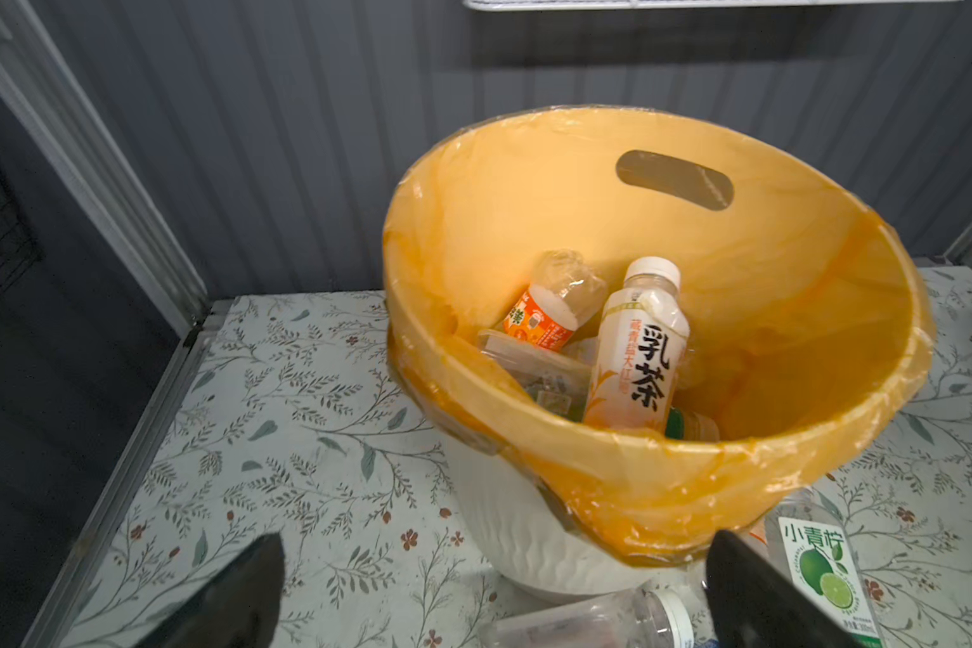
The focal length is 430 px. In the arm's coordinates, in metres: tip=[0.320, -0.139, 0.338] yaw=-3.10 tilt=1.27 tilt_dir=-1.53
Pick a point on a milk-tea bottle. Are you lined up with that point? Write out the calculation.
Milk-tea bottle: pixel (638, 355)
Spot straight below the gripper: below the image
Offset right in the image ≈ 0.099 m
Offset up in the image ≈ 0.151 m
Image right, in the arm's axes = (cos(yaw), sin(yaw)) = (cos(-3.10), sin(-3.10)) = (-0.999, -0.042)
Image up, in the arm's axes = (-sin(yaw), cos(yaw)) = (0.042, -0.999)
Move = offset right · image right + offset up · image up = 0.099 · (-0.999, -0.042) + 0.151 · (0.042, -0.999) = (-0.093, -0.155) m
Target = tip + move = (0.320, -0.139) + (-0.093, -0.155) = (0.227, -0.294) m
Distance to move = √((-0.093)² + (-0.155)²) = 0.181 m
Lined up (within 0.02 m)? 0.181 ≥ 0.02, so no
